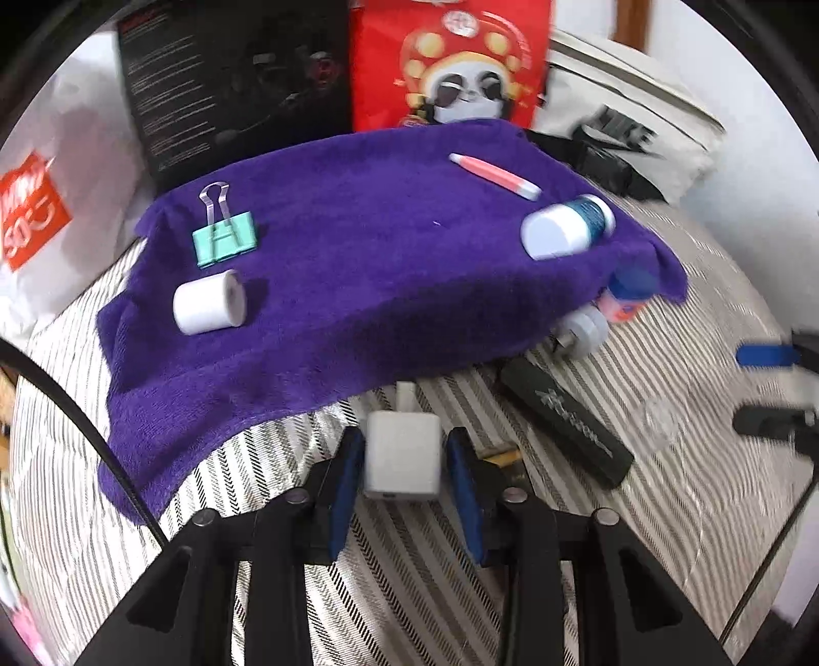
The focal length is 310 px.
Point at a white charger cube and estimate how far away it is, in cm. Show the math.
Pixel: (402, 459)
Endpoints: (365, 454), (441, 457)
Apparent span = √((441 - 365)² + (457 - 454)²) = 76 px
Physical span ≈ 2.6 cm
Distance from the camera = focal length · physical span / apparent span = 310 · 2.6 / 76 = 10.6 cm
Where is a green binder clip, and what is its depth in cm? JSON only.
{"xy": [229, 236], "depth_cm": 17.3}
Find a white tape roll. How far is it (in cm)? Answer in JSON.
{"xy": [209, 304], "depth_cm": 13.0}
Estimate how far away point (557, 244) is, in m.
0.160
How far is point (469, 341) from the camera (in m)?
0.130
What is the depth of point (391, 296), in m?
0.161
